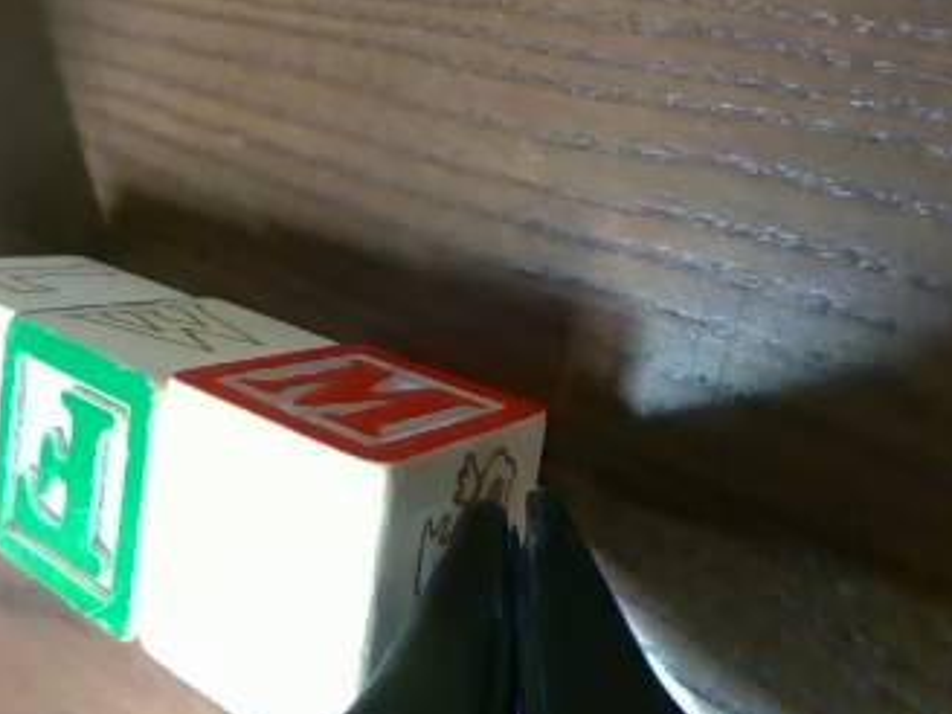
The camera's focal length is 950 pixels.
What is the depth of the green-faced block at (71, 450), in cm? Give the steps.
Real size ≈ 2.9 cm
Edges: (59, 596), (81, 348)
Apparent size = sqrt((81 - 59)^2 + (596 - 348)^2) = 249 px
Depth = focal length * real size / apparent size = 950 * 2.9 / 249 = 11.1 cm
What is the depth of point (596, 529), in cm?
10.2
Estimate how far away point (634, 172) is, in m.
0.099
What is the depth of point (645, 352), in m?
0.098
